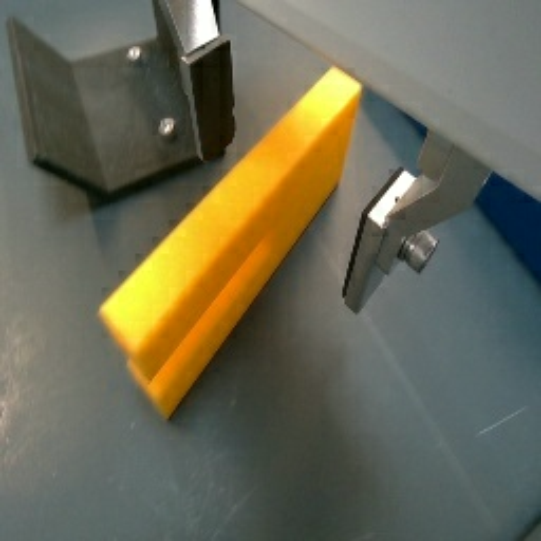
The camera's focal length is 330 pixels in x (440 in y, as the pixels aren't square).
Query: which one is more distant the spot at pixel column 34, row 117 or the spot at pixel column 446, row 102
(a) the spot at pixel column 446, row 102 (b) the spot at pixel column 34, row 117
Result: b
Query: Taking the spot at pixel column 366, row 244 as the reference, how far behind it is the spot at pixel column 22, row 394 in depth?
(a) 0.023 metres (b) 0.035 metres
Result: b
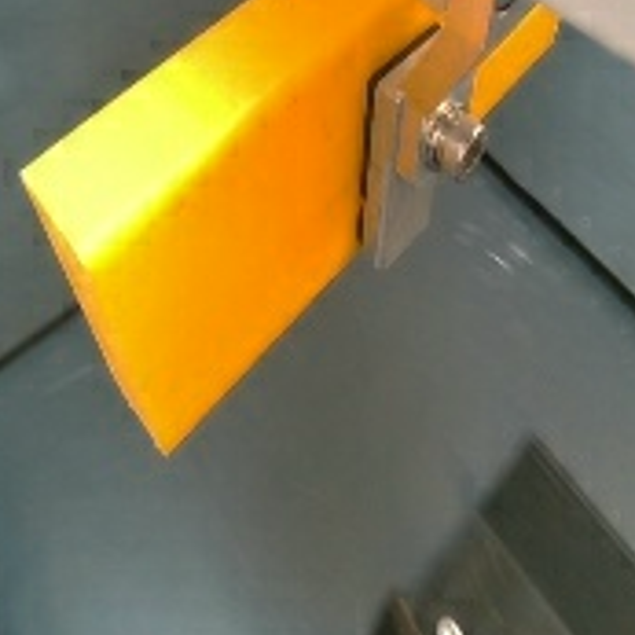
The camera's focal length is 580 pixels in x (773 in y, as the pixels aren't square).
Query: which one is more distant the spot at pixel column 56, row 585 or the spot at pixel column 416, row 251
(a) the spot at pixel column 56, row 585 (b) the spot at pixel column 416, row 251
Result: b
Query: Taking the spot at pixel column 89, row 618 as the reference, how far behind it is the spot at pixel column 530, row 130 in depth?
(a) 0.111 metres (b) 0.592 metres (c) 0.339 metres (d) 0.194 metres
Result: a
